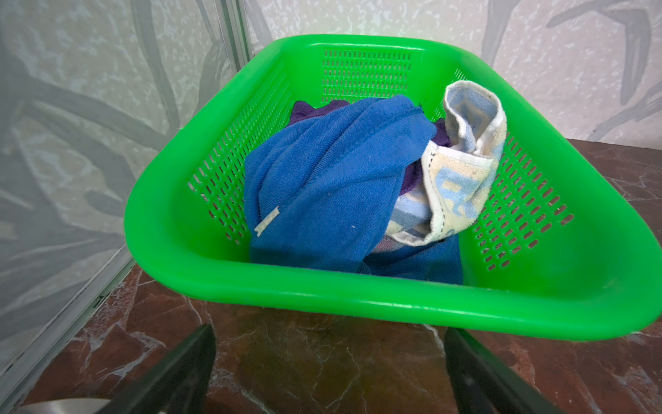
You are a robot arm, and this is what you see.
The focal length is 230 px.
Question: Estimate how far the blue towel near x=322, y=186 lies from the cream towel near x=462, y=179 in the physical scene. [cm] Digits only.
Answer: 11.7

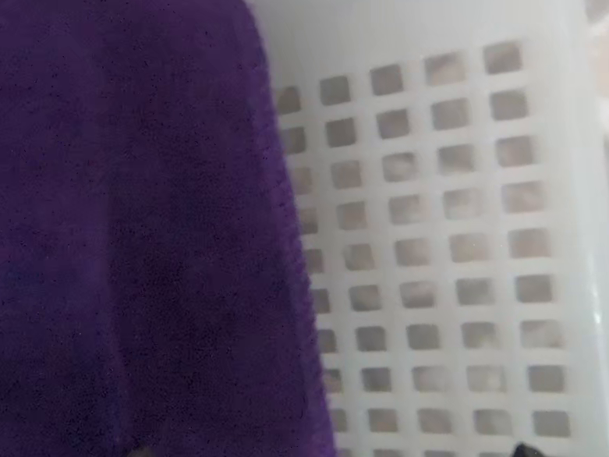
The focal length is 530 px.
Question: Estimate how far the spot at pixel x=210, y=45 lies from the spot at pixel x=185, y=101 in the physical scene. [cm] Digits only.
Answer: 1.3

